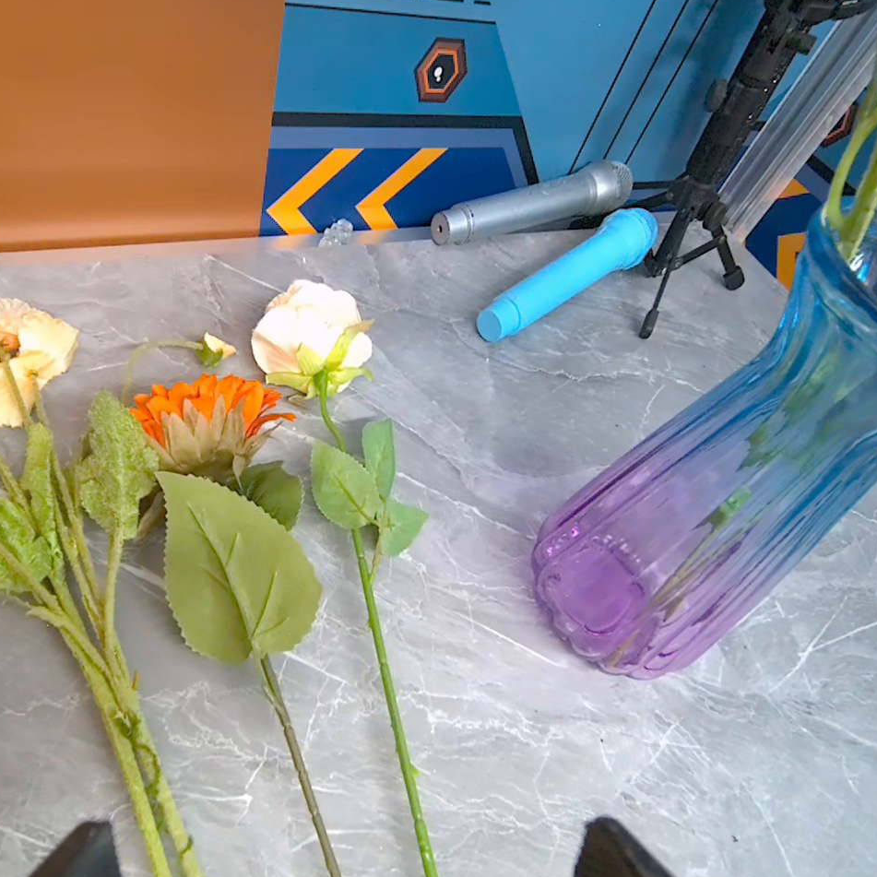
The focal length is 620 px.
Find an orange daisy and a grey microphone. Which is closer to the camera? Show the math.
Orange daisy: at (208, 417), depth ≈ 30.4 cm
Grey microphone: at (531, 203), depth ≈ 56.7 cm
Compare the depths: 30.4 < 56.7
Closer to the camera: orange daisy
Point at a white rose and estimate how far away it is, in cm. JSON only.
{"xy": [310, 327], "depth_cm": 38.5}
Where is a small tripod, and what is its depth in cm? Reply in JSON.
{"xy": [693, 217], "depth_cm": 54.4}
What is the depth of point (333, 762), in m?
0.298
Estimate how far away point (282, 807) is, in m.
0.283
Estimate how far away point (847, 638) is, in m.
0.413
